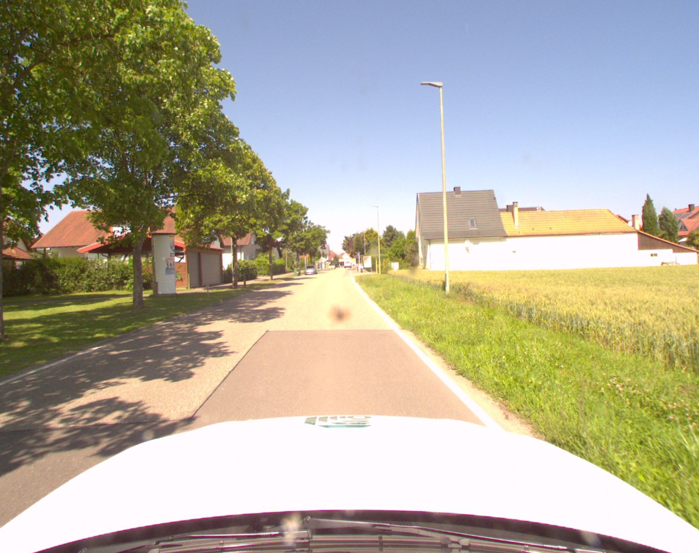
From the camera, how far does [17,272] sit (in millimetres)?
24883

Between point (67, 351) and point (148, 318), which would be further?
point (148, 318)

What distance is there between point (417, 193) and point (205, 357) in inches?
1861

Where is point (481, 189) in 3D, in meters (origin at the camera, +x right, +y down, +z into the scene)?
(16.26, -10.69, 51.28)

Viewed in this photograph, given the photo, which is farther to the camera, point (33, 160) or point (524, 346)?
point (33, 160)

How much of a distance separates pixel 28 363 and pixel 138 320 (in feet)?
17.6

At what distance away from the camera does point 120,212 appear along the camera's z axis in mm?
12206

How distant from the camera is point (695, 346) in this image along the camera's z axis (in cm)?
543

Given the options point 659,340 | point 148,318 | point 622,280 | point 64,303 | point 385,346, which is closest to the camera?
point 659,340

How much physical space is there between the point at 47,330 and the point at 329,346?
7838mm

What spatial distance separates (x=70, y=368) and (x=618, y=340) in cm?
888

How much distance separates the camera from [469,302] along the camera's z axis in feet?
46.1

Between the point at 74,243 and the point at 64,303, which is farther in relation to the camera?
the point at 74,243

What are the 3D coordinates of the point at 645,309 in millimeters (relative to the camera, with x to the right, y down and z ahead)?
(5036, 538, 7239)

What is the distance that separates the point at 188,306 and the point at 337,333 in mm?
9610

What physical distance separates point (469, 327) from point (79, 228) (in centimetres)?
4581

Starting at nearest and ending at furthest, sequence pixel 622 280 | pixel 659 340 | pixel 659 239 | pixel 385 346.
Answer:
pixel 659 340 → pixel 385 346 → pixel 622 280 → pixel 659 239

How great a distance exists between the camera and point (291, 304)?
601 inches

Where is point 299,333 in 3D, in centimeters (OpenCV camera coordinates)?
(-110, 122, 888)

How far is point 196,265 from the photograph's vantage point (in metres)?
31.0

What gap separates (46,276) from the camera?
1006 inches

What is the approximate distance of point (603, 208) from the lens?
4945 cm

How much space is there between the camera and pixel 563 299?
9.49 meters
